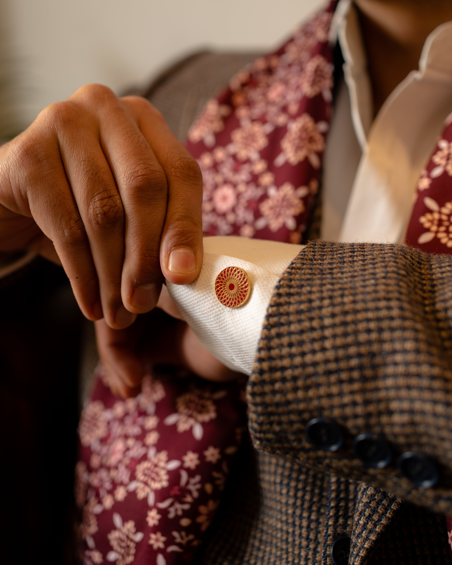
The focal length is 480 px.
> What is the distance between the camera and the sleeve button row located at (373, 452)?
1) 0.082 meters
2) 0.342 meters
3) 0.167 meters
3
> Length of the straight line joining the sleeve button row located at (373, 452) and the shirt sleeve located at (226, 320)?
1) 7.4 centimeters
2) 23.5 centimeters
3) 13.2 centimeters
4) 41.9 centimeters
1
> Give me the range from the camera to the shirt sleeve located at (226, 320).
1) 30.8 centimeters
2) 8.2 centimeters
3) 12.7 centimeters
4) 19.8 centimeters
4
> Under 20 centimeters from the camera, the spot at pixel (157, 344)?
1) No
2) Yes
1
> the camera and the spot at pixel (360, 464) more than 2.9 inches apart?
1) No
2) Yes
2
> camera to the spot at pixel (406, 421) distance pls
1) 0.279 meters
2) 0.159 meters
2
